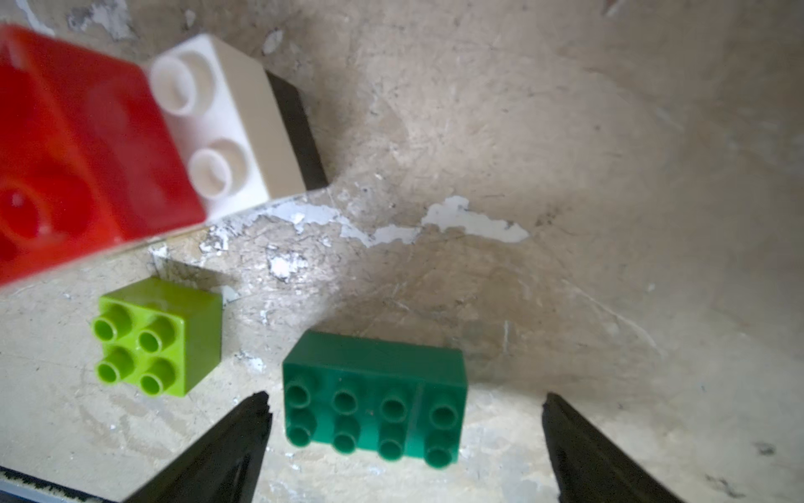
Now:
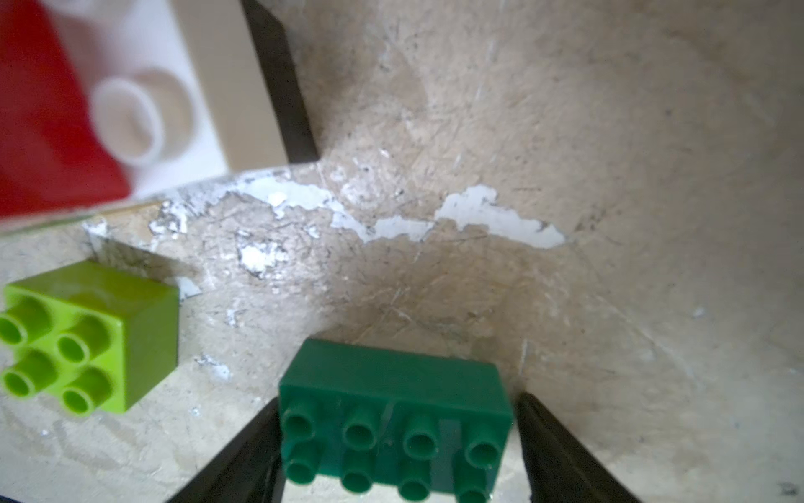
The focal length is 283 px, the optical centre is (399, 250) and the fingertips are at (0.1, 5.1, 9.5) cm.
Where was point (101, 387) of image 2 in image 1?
[168, 373]
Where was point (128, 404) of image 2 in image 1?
[186, 390]
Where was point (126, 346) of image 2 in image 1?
[186, 340]
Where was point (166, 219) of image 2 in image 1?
[212, 240]
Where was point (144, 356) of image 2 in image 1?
[198, 350]
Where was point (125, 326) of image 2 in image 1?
[186, 324]
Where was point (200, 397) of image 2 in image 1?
[239, 388]
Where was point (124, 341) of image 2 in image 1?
[185, 336]
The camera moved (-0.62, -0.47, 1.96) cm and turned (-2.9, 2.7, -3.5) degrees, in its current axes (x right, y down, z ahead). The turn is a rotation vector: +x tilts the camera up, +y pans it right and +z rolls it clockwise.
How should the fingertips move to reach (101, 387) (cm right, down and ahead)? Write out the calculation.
Match in image 1: (168, 373)
Lens distortion: small
Corrected for the turn = (168, 373) rotated by (2.9, -2.7, 3.5) degrees = (143, 346)
Shift in x = 143 - 101 = 42 px
Pixels from centre = 143 - 399 = -256 px
Depth = (focal length * move right - pixels from centre * move ahead) / shift = (283 * (-0.62) - (-256) * 1.96) / 42 = (-175.46 - (-501.76)) / 42 = 326.3 / 42 = 7.8 cm
Right of the camera ≈ -8.3 cm
Down from the camera ≈ 3.5 cm
Offset = (right, down, depth) - fingertips = (-8.3, 3.5, 7.8) - (0.1, 5.1, 9.5) = (-8.4, -1.6, -1.7) cm
Would closing now pinch that exact spot? no
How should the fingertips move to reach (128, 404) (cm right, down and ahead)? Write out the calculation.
Match in image 1: (186, 390)
Lens distortion: small
Corrected for the turn = (186, 390) rotated by (2.9, -2.7, 3.5) degrees = (162, 364)
Shift in y = 364 - 404 = -40 px
Pixels from centre = 364 - 250 = 114 px
Depth = (focal length * move down - pixels from centre * move ahead) / shift = (283 * (-0.47) - 114 * 1.96) / (-40) = (-133.01 - 223.44) / (-40) = -356.45 / (-40) = 8.9 cm
Right of the camera ≈ -8.6 cm
Down from the camera ≈ 4.5 cm
Offset = (right, down, depth) - fingertips = (-8.6, 4.5, 8.9) - (0.1, 5.1, 9.5) = (-8.7, -0.6, -0.6) cm
Would closing now pinch that exact spot? no
